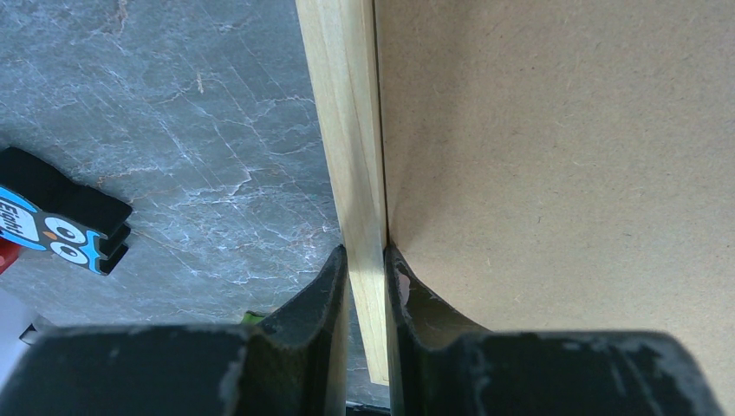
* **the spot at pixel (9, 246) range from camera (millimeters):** 223
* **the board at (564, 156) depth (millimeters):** 111
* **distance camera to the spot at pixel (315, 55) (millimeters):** 93
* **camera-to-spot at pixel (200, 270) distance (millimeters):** 208
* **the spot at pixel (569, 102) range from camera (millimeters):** 99
